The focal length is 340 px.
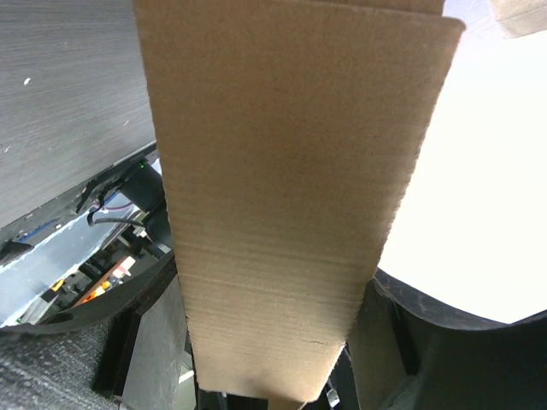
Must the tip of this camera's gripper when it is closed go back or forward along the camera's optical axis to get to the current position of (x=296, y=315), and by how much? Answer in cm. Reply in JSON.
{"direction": "back", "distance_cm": 3.7}

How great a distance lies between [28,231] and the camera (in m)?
0.379

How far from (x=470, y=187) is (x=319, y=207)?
2.338 ft

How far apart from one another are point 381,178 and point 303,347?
0.241ft

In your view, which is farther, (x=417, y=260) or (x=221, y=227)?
(x=417, y=260)

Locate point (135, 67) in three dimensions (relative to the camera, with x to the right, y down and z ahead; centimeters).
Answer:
(-12.0, -12.1, 28.8)

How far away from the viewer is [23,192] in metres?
0.293

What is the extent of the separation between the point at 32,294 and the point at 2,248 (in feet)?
1.297

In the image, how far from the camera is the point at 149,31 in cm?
6.4

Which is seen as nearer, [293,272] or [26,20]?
[293,272]

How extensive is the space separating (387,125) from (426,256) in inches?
30.28

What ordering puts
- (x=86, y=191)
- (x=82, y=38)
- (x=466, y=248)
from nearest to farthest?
1. (x=82, y=38)
2. (x=86, y=191)
3. (x=466, y=248)

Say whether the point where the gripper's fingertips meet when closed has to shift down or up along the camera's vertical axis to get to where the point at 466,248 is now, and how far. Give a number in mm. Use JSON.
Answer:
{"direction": "down", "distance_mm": 74}

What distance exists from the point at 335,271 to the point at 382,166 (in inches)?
1.35

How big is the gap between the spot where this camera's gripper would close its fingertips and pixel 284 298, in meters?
0.044

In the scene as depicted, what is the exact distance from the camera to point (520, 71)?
1.948ft

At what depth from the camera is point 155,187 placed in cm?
52.3

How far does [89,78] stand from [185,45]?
0.217 metres

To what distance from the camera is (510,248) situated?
2.315 ft

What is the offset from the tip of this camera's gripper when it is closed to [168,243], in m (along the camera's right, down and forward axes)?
(-0.158, 0.037, 0.363)

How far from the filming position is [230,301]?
0.358 ft

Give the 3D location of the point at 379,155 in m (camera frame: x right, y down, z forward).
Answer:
(0.024, -0.012, 0.078)

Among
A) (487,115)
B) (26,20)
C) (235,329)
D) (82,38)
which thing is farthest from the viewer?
(487,115)

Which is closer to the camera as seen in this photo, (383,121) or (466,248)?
(383,121)

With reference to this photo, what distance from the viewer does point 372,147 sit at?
0.077 m

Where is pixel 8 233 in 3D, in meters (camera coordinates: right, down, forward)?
(-0.269, 0.027, 0.335)

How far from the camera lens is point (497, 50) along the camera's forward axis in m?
0.588
